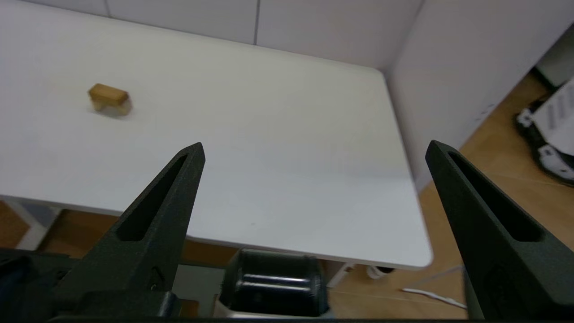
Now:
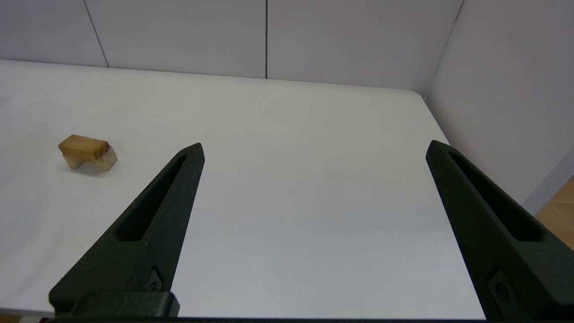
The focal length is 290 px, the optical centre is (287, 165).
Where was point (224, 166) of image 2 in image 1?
[218, 119]
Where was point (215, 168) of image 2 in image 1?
[211, 120]
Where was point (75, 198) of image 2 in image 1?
[104, 134]
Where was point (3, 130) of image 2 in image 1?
[29, 71]
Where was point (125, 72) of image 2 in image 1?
[127, 23]
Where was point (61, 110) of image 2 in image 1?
[75, 56]
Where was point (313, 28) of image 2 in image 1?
[298, 6]
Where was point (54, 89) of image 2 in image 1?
[63, 34]
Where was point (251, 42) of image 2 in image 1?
[244, 11]
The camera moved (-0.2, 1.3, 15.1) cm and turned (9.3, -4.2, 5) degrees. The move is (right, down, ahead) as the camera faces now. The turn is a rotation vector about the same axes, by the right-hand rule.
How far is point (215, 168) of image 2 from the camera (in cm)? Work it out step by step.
Same point in image 1: (211, 120)
Lens distortion: small
Corrected for the turn = (211, 120) rotated by (-9.3, 4.2, -5) degrees = (232, 173)
Disparity in x = 232 − 215 = 17 px
Pixels from centre = 232 − 287 = -55 px
Depth = (focal length × move right − pixels from centre × move ahead) / disparity = (290 × (-0.2) − (-55) × 15.1) / 17 = (-58 − (-830.5)) / 17 = 772.5 / 17 = 45.4 cm
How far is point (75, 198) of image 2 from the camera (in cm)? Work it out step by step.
Same point in image 1: (104, 134)
Lens distortion: small
Corrected for the turn = (104, 134) rotated by (-9.3, 4.2, -5) degrees = (133, 196)
Disparity in x = 133 − 75 = 58 px
Pixels from centre = 133 − 287 = -154 px
Depth = (focal length × move right − pixels from centre × move ahead) / disparity = (290 × (-0.2) − (-154) × 15.1) / 58 = (-58 − (-2325.4)) / 58 = 2267.4 / 58 = 39.1 cm
